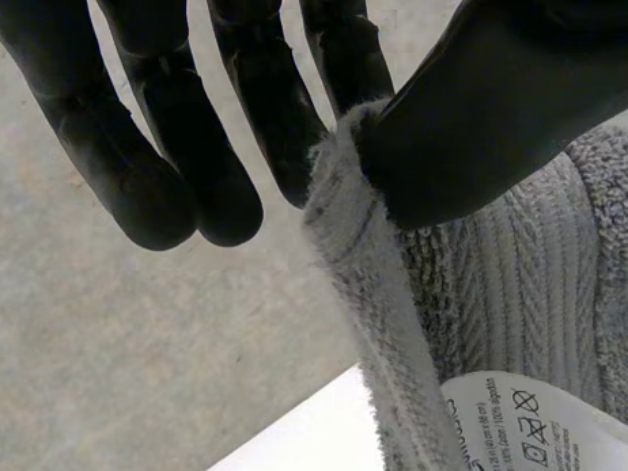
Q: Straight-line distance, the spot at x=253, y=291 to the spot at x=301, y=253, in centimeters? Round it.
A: Best guess: 8 cm.
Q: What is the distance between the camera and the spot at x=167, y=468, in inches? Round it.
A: Its depth is about 27 in.
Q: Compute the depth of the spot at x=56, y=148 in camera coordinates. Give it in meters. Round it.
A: Somewhere near 0.66 m.
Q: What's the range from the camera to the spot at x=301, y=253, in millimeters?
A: That's 739 mm.
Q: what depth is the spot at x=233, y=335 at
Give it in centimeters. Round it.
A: Approximately 71 cm.
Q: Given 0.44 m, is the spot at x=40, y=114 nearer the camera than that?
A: No
